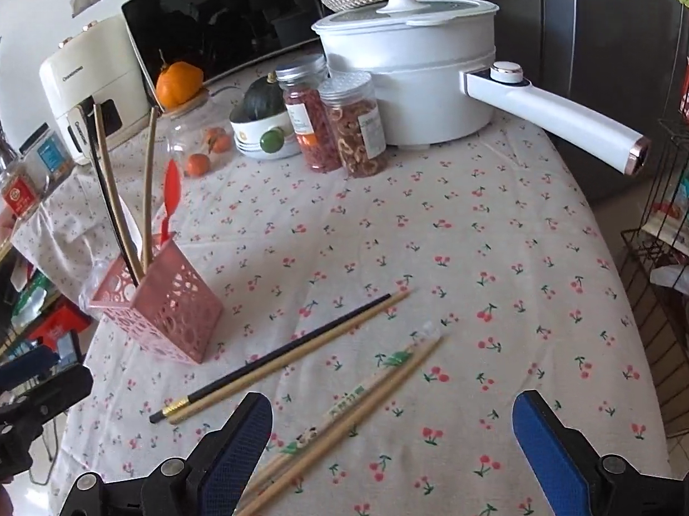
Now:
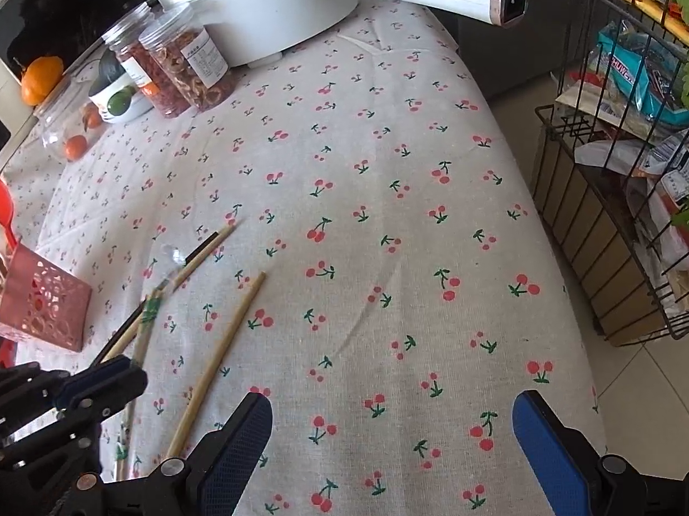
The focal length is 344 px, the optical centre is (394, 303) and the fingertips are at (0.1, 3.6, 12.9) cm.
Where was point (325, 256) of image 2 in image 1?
[493, 334]
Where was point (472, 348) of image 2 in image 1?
[599, 412]
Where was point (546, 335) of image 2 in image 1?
[642, 408]
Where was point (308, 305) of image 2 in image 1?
[479, 370]
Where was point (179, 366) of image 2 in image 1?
[344, 402]
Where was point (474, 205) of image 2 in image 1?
[599, 312]
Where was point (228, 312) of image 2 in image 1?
[402, 363]
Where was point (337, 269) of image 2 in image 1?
[503, 346]
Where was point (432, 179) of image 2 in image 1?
[571, 288]
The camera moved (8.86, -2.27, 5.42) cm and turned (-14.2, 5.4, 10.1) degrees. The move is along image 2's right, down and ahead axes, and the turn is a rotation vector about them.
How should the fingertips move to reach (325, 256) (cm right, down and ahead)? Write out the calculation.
In image 1: (493, 334)
Lens distortion: small
With the camera's turn undone = (493, 334) rotated by (14.2, -5.4, -10.1) degrees = (456, 234)
Shift in x = 456 - 325 = 131 px
Pixels from centre = 456 - 394 = 62 px
Depth = (focal length × move right - pixels from centre × move ahead) / shift = (344 × 8.86 - 62 × 5.42) / 131 = (3047.84 - 336.04) / 131 = 2711.8 / 131 = 20.7 cm
Right of the camera ≈ -4.3 cm
Down from the camera ≈ -2.9 cm
From the fingertips = (right, down, depth) - fingertips = (-4.3, -2.9, 20.7) - (0.1, 3.6, 12.9) = (-4.4, -6.5, 7.8) cm
Between the fingers? no
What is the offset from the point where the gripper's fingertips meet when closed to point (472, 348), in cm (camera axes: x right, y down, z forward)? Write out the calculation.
In image 1: (599, 412)
Lens distortion: too large to triangulate
Depth ≈ 16.3 cm
Right of the camera = (x - centre x) × depth / focal length = (472 - 394) × 16.3 / 344 = 3.7 cm
Down from the camera = (y - centre y) × depth / focal length = (348 - 303) × 16.3 / 344 = 2.1 cm
From the fingertips = (right, down, depth) - fingertips = (3.7, 2.1, 16.3) - (0.1, 3.6, 12.9) = (3.6, -1.5, 3.4) cm
Between the fingers? no
